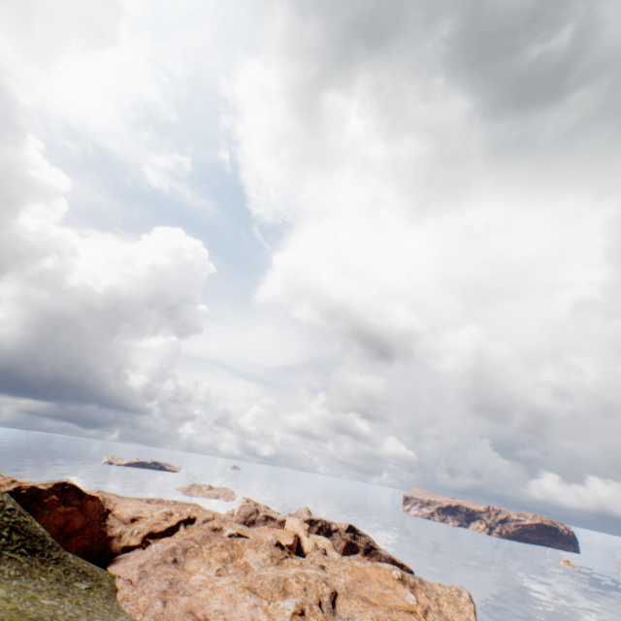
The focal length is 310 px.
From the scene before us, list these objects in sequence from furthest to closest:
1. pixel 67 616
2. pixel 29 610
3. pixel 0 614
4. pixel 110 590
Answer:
pixel 110 590 > pixel 67 616 > pixel 29 610 > pixel 0 614

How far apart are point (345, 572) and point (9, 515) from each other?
43401 mm

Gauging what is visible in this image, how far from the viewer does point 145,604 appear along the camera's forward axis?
91.8 ft

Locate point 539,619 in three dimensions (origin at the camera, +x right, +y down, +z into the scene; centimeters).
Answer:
(5441, 7359, 7394)

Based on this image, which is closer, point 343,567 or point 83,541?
point 83,541

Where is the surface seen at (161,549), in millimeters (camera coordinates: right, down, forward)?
(-21076, 33846, 43938)

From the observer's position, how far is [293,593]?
35938mm

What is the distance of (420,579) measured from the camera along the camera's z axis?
62125 millimetres

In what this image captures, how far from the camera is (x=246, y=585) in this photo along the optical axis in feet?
128

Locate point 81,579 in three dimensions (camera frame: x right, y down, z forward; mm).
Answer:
(-21756, 25528, 29438)

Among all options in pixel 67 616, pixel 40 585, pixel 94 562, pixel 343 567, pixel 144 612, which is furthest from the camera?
pixel 343 567

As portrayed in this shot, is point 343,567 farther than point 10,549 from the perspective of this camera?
Yes

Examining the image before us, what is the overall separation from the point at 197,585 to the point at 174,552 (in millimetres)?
11114

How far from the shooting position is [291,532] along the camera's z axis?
74.6 m

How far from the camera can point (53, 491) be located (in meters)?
41.4

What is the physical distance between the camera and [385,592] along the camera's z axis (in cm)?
4388

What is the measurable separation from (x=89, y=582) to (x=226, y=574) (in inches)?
723

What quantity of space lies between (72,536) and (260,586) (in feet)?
87.5

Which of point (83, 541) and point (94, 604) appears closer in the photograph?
point (94, 604)

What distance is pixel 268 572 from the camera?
4391 cm

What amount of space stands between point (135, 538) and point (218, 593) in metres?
27.8

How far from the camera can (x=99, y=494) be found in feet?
211

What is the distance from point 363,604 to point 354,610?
4.45ft
